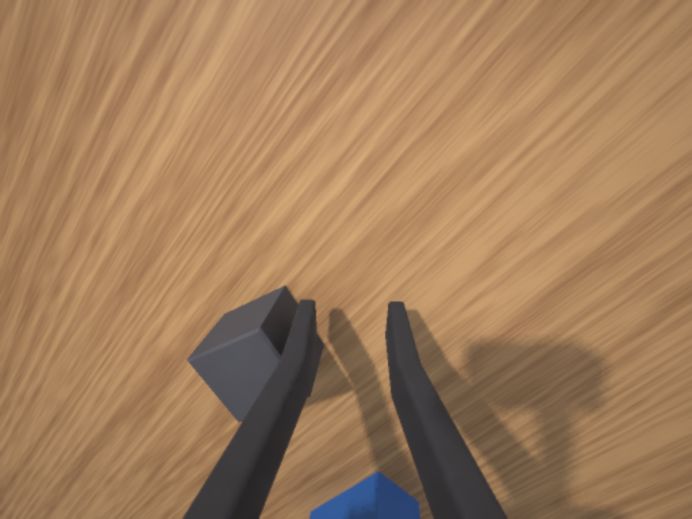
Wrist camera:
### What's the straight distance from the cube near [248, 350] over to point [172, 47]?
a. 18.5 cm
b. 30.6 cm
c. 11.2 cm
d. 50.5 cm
c.

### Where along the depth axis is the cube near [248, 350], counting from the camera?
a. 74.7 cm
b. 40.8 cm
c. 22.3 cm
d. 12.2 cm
d.

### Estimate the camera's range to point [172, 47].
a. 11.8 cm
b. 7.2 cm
a.

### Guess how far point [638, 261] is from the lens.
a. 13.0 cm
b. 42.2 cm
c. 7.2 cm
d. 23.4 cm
a.

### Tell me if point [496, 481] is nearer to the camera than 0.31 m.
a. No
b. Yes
b.

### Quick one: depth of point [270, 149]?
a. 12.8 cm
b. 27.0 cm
a.

